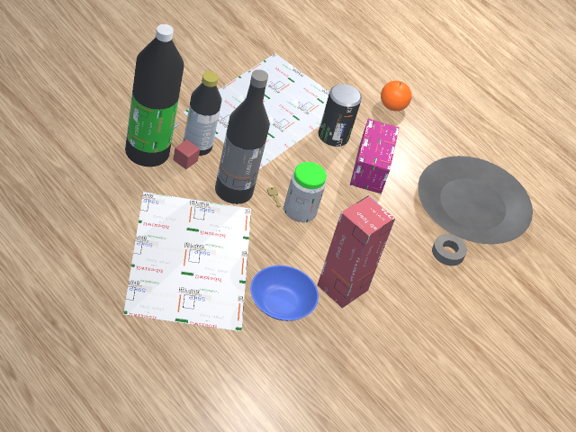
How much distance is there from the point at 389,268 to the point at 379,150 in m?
0.26

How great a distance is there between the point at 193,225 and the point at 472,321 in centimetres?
55.2

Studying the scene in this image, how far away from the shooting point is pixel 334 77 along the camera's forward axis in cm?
266.8

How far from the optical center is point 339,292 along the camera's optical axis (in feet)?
7.29

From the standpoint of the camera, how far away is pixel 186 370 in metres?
2.09

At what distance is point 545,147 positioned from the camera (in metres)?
2.65

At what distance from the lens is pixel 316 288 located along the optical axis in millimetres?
2219

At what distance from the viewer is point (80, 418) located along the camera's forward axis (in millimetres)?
1984

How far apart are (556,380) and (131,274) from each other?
0.80 m

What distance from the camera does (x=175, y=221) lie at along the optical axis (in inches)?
90.72

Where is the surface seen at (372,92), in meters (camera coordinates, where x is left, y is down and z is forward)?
(-0.183, -0.269, 2.659)

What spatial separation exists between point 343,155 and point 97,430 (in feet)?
2.72

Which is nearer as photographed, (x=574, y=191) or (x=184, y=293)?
(x=184, y=293)

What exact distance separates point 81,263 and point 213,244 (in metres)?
0.25

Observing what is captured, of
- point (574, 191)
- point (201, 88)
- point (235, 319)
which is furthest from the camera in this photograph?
point (574, 191)

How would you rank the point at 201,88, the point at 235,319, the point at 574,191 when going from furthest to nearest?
the point at 574,191 > the point at 201,88 > the point at 235,319

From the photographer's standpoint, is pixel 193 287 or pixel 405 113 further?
pixel 405 113

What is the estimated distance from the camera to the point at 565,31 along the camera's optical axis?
294.2 cm

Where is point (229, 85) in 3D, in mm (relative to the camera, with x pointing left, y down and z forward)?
(123, -278, 2588)

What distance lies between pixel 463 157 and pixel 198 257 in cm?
63.9

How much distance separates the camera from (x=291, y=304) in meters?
2.22

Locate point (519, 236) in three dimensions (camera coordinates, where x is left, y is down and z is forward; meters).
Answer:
(-0.460, 0.040, 2.424)
